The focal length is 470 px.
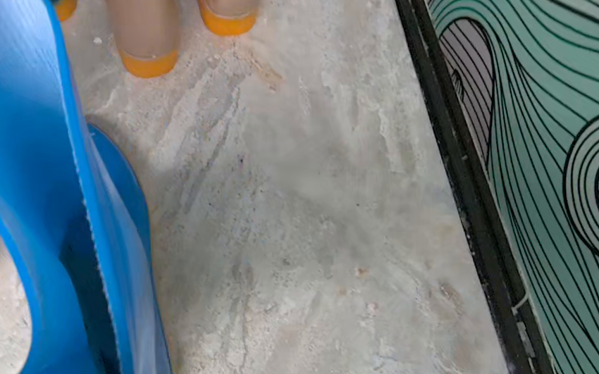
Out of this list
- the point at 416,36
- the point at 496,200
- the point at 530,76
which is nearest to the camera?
the point at 530,76

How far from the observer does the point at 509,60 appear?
1.630 feet

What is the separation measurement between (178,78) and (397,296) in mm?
272

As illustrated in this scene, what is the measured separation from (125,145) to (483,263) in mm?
333

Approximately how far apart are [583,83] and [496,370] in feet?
0.708

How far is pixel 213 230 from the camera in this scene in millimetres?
409

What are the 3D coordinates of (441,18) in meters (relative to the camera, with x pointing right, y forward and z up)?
(0.146, 0.583, 0.172)

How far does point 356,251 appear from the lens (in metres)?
0.436

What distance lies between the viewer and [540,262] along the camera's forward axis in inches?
18.57

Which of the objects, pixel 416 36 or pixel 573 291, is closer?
pixel 573 291

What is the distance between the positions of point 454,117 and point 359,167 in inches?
5.48

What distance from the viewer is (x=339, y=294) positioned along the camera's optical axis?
0.416m

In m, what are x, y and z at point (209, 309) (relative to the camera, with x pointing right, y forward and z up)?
(-0.075, 0.381, -0.094)

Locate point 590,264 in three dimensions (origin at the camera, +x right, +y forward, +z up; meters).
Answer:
(0.212, 0.430, -0.056)

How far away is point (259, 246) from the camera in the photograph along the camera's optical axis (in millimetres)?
414

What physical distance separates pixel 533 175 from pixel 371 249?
0.504 feet

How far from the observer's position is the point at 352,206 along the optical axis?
1.482 feet

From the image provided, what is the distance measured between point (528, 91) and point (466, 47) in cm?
9.8

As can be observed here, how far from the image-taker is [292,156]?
0.457 metres

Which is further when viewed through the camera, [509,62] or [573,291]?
[509,62]

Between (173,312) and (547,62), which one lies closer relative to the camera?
(173,312)

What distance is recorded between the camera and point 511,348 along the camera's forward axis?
1.451 feet

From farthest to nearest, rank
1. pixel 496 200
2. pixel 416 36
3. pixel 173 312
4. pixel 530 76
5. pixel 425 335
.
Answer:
1. pixel 416 36
2. pixel 496 200
3. pixel 530 76
4. pixel 425 335
5. pixel 173 312
